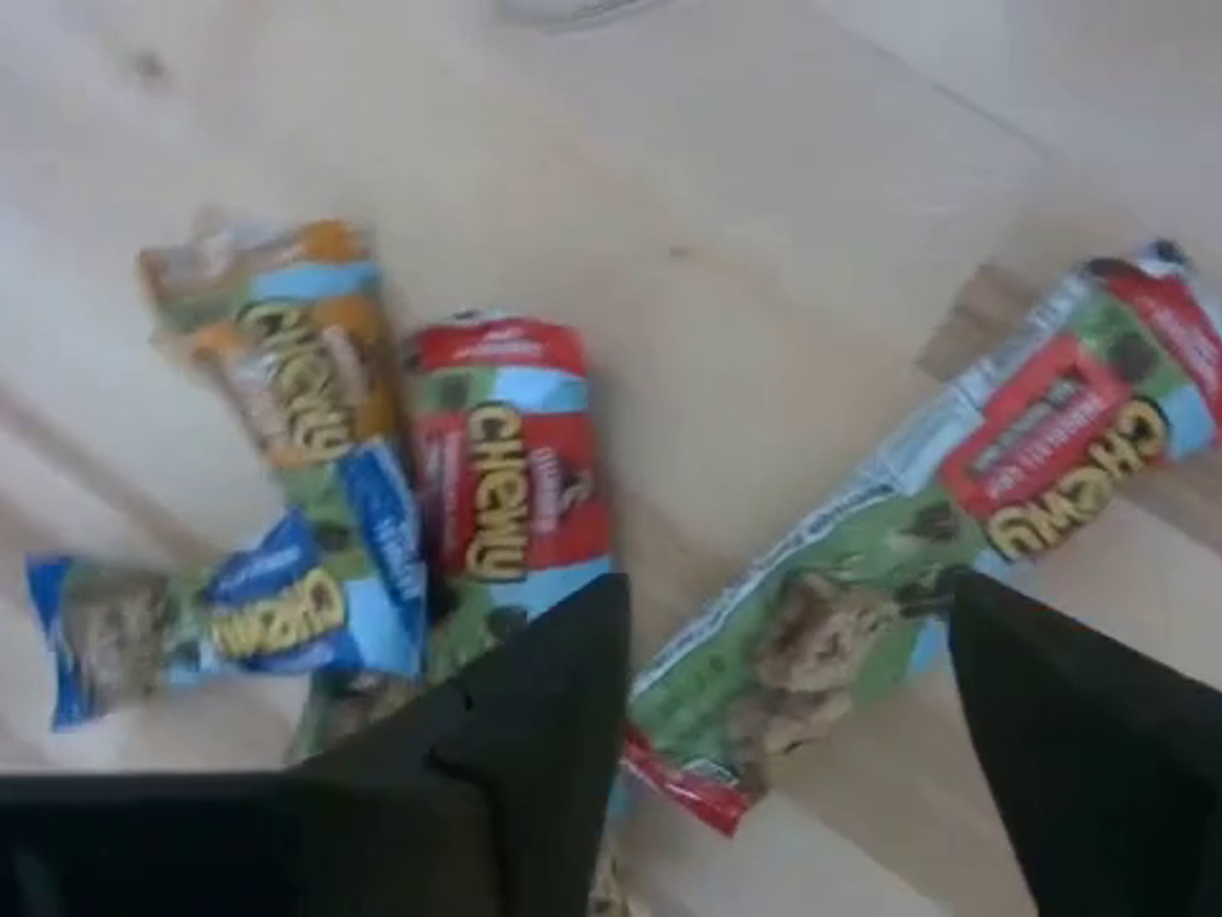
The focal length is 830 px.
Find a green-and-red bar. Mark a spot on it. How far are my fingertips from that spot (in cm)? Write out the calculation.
Where the fingertips would meet: pixel (793, 605), depth ≈ 10.9 cm
Green-and-red bar: pixel (966, 536), depth ≈ 14.0 cm
Forward = object depth - fingertip depth = 14.0 - 10.9 = 3.1 cm
Right of the fingertips ≈ 3.2 cm
Down from the fingertips ≈ -0.6 cm
Total distance = √(forward² + right² + down²) = √(3.1² + 3.2² + (-0.6)²) = 4.5 cm
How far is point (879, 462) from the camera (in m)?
0.15
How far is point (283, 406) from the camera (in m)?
0.16
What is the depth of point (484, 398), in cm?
15.8
